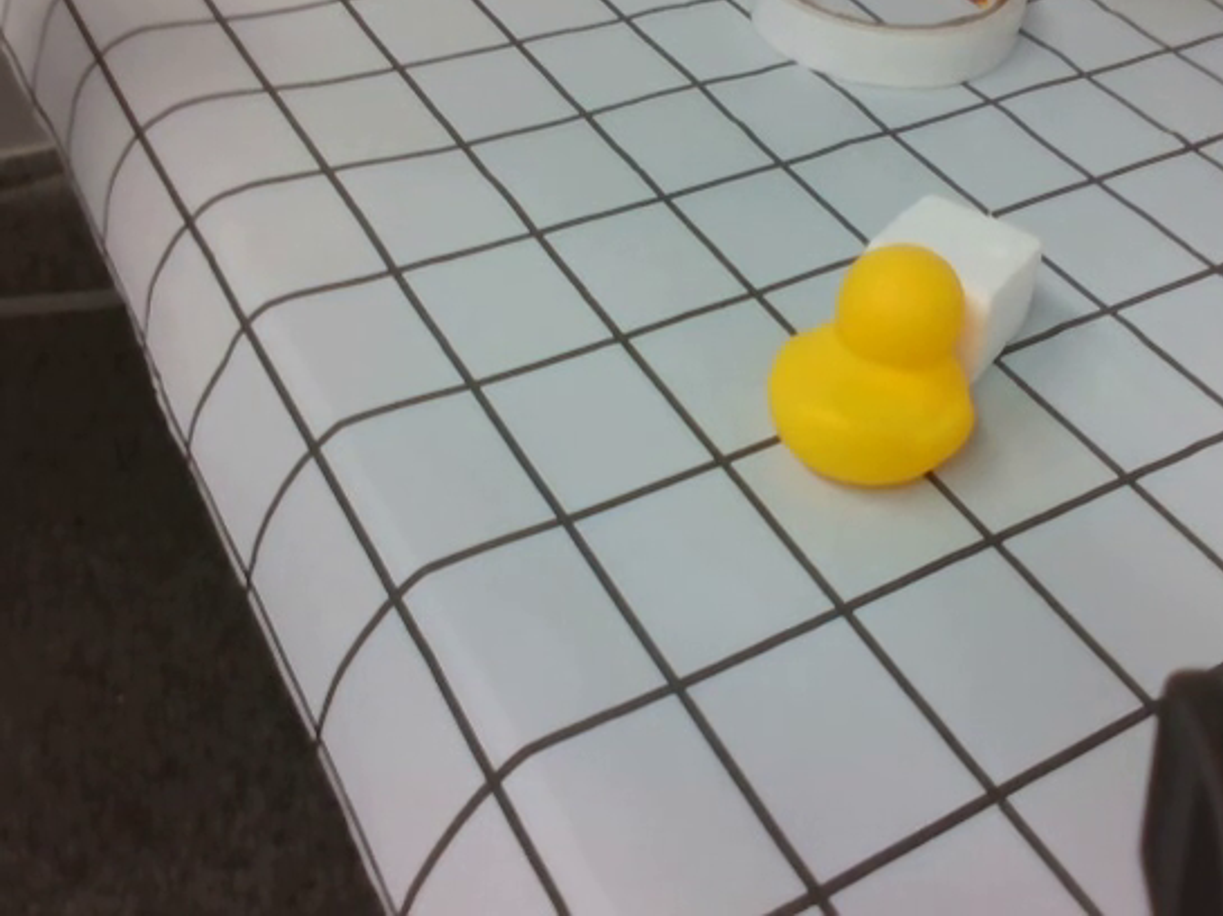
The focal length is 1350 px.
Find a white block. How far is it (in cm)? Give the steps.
Location: (995, 254)
Edge pixels: (919, 200), (1017, 328)
Size in pixels = √((1017 − 919)² + (328 − 200)²) = 161 px
Actual size ≈ 3.9 cm
Depth = focal length × actual size / size in pixels = 1350 × 3.9 / 161 = 32.7 cm
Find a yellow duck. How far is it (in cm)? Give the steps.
Location: (869, 400)
Edge pixels: (859, 259), (878, 483)
Size in pixels = √((878 − 859)² + (483 − 259)²) = 225 px
Actual size ≈ 5.0 cm
Depth = focal length × actual size / size in pixels = 1350 × 5.0 / 225 = 30.0 cm
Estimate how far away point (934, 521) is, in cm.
29.2
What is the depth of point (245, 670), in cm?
95.5
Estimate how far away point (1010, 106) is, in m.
0.423
